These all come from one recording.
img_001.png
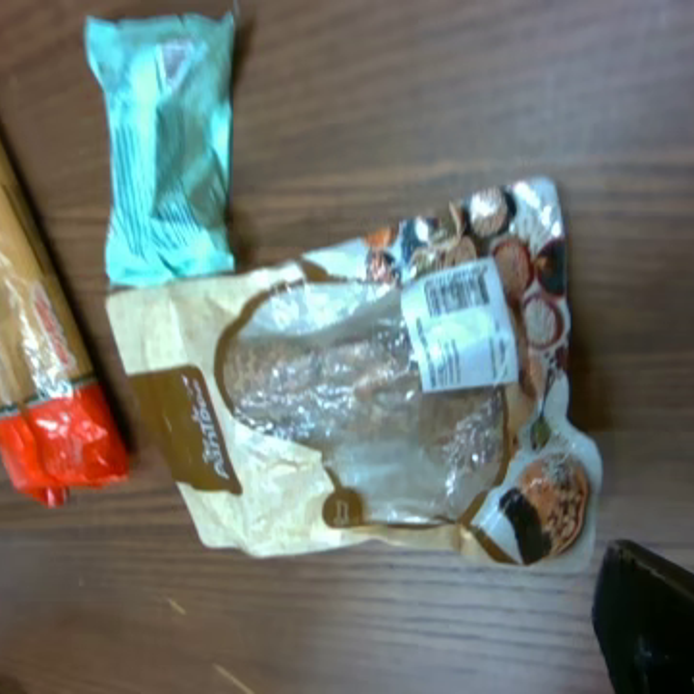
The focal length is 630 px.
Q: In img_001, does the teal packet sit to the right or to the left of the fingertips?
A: Left
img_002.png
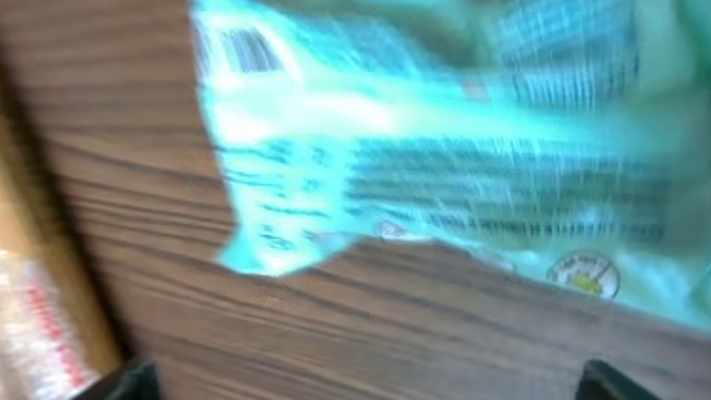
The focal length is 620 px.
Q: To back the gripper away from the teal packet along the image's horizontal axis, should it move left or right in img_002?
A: Left
